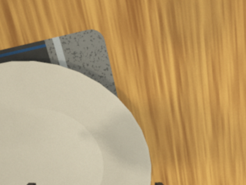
**Question:** distance camera the plate seen at <37, 144>
[a] 98.1 cm
[b] 47.1 cm
[c] 22.6 cm
[d] 204.4 cm
**Answer:** [c]

**Question:** Is the distance from the camera to the spot at <85, 12> smaller than the distance from the camera to the spot at <177, 126>?
[a] Yes
[b] No
**Answer:** [a]

**Question:** Can you estimate how far the plate seen at <37, 144> is from the spot at <210, 90>?
[a] 11.3 cm
[b] 3.7 cm
[c] 19.9 cm
[d] 6.4 cm
**Answer:** [c]

